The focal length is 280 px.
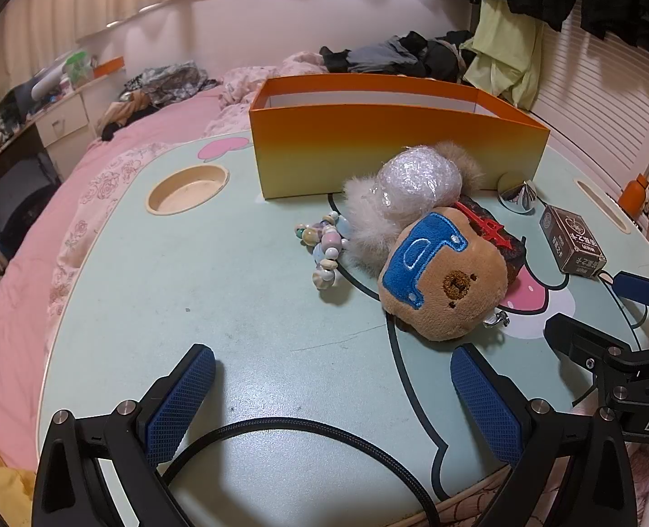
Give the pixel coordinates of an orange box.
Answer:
[393, 149]

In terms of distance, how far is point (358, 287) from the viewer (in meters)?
0.140

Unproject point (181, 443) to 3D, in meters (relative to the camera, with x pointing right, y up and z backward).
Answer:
(-0.060, -0.074, -0.087)

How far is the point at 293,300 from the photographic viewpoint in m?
0.136

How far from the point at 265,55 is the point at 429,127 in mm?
1353

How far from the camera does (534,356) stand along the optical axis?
106 mm

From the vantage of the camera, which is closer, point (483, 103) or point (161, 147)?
point (483, 103)

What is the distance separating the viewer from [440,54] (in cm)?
87.7

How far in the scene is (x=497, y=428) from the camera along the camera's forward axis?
0.201 ft

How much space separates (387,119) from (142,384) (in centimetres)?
20.0

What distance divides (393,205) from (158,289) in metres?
0.136

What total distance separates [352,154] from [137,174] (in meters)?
0.241

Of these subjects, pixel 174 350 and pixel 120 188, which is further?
pixel 120 188

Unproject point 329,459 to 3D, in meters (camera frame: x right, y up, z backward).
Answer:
(0.001, -0.072, -0.085)

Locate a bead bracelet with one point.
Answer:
(327, 248)

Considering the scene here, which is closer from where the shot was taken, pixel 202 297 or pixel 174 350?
pixel 174 350

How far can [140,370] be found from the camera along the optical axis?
108mm

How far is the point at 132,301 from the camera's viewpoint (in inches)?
5.37

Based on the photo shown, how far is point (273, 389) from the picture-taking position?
0.347 feet
